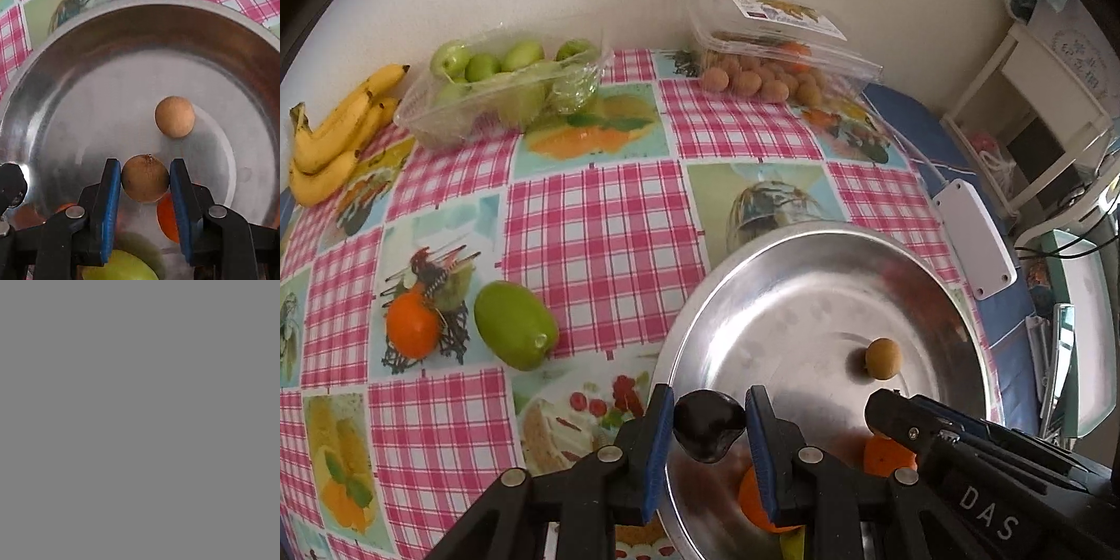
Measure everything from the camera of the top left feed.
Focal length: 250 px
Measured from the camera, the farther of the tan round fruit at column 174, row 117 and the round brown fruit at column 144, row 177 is the tan round fruit.
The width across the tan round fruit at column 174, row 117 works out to 2.5 cm.
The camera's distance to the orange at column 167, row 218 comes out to 12.9 cm.
